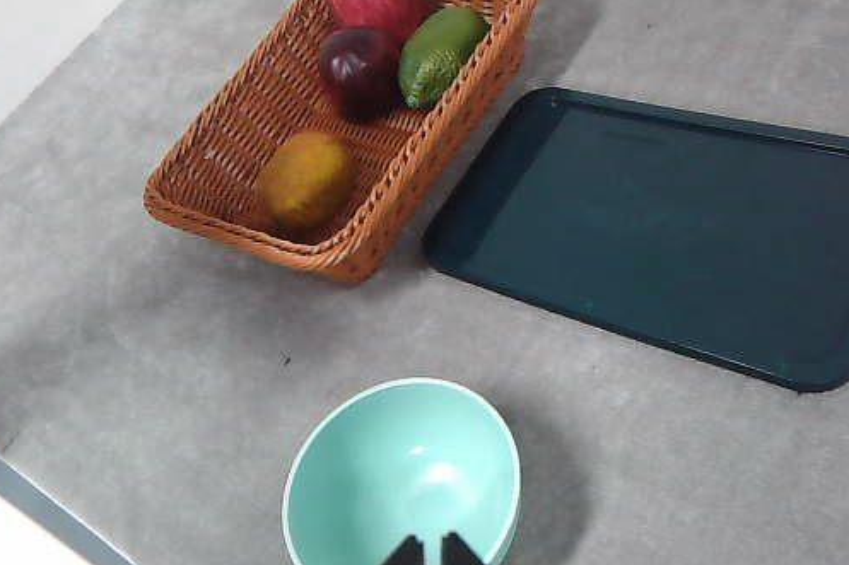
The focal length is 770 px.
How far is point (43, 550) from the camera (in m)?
0.48
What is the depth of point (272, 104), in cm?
58.3
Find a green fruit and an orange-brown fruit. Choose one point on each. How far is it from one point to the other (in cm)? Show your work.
Green fruit: at (441, 55), depth ≈ 51.6 cm
Orange-brown fruit: at (308, 176), depth ≈ 49.9 cm
Difference across the image ≈ 12.1 cm
Depth difference = 51.6 - 49.9 = 1.7 cm
Total distance = √(difference across the image² + depth difference²) = √(12.1² + 1.7²) = 12.2 cm
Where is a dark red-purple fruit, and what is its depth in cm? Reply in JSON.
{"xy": [361, 64], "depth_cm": 53.7}
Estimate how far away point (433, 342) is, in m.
0.47
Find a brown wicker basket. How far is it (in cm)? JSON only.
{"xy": [402, 188], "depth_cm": 46.9}
